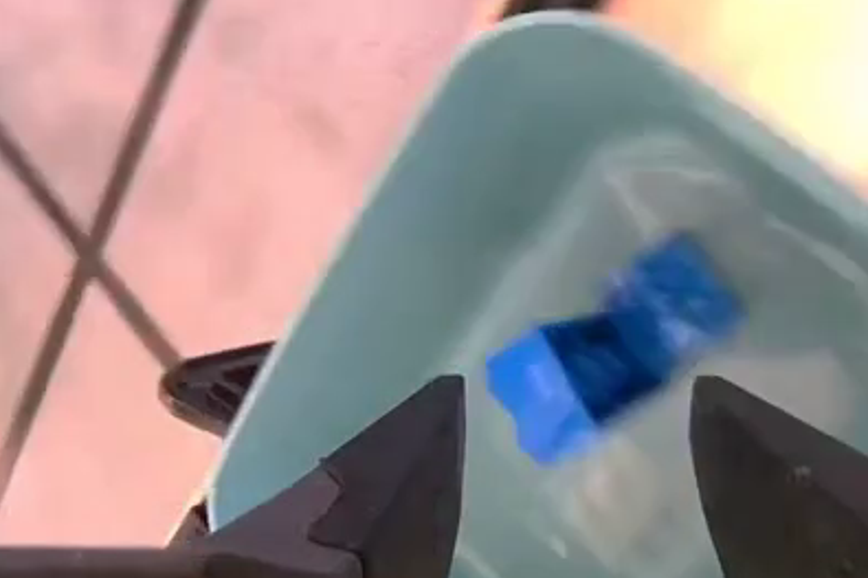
is the gripper right of the teal bin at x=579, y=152
(yes/no) Answer: No.
Would you say the small blue block at x=570, y=376 is less than 0.058m from the gripper's fingertips? (yes/no) Answer: No.
Moving forward 0.062m along where it's aimed, does the hand stay short of the teal bin? (yes/no) Answer: Yes.
